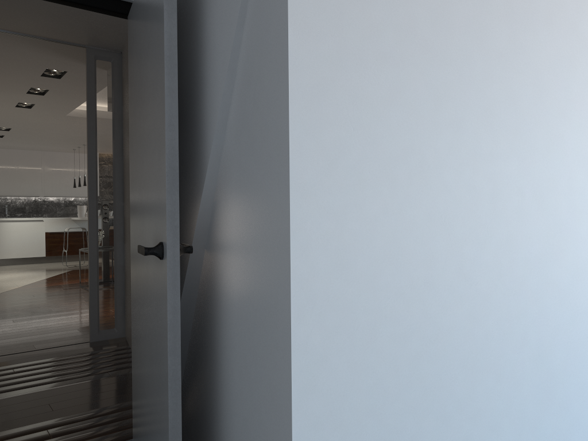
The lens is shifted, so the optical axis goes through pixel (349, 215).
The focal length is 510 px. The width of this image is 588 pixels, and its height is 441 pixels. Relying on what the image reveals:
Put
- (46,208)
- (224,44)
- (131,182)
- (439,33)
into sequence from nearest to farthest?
(439,33)
(224,44)
(131,182)
(46,208)

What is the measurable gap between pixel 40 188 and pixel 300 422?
1225 cm

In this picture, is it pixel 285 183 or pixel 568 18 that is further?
pixel 568 18

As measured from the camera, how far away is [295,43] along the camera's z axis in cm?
119

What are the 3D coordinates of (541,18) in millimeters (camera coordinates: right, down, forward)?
(624, -640, 1642)

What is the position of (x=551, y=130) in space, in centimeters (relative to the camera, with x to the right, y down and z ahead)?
(67, -28, 167)

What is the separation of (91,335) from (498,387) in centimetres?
383

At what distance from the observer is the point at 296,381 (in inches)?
47.1

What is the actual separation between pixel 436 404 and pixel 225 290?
29.7 inches

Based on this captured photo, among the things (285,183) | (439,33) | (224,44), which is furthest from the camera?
(224,44)

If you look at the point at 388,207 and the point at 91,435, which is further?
the point at 91,435

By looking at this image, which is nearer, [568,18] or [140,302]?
[568,18]

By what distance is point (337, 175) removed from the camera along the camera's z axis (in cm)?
125

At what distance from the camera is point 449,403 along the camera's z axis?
1443 mm

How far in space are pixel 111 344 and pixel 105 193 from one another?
128 cm

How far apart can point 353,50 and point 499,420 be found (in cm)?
117

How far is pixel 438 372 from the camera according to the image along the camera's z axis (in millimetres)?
1422

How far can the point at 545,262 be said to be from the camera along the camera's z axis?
1.66 metres

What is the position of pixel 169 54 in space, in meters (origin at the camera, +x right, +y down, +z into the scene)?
(-0.57, -0.52, 1.62)

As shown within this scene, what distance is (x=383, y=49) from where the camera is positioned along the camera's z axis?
1.32m

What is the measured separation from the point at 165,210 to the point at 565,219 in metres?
1.33

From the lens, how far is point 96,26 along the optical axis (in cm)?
380

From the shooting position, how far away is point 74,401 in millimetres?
2928
